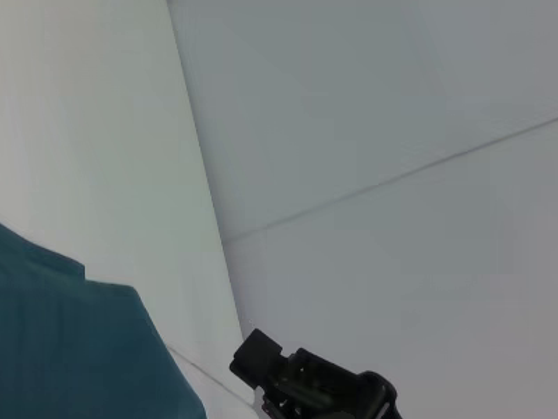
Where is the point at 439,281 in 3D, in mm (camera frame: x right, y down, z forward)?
(161, 73, 879)

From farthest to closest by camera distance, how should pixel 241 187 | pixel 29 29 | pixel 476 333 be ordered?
pixel 241 187 → pixel 476 333 → pixel 29 29

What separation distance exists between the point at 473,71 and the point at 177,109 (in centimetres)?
33.8

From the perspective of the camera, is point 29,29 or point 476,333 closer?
point 29,29

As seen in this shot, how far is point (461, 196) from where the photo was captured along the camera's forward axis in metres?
0.91

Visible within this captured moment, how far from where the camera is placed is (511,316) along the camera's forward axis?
33.23 inches

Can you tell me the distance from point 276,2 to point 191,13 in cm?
11.9

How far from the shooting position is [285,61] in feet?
3.42

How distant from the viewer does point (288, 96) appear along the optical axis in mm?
1024

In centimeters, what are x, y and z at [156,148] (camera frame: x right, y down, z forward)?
(-12.2, -6.1, 83.8)

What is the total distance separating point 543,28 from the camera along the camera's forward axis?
95.9cm

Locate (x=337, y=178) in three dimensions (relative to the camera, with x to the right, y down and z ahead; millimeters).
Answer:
(66, -35, 960)

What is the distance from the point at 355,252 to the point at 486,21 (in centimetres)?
30.9

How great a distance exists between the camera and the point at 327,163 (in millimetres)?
972

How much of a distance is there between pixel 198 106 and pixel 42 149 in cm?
51.4

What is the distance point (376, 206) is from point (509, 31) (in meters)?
0.25

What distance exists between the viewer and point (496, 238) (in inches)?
34.62

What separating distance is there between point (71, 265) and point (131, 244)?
0.13 meters

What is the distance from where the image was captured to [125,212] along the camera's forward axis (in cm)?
67.7

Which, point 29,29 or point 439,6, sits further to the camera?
point 439,6

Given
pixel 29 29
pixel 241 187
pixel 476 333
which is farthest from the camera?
pixel 241 187

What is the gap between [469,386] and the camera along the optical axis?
83.0cm
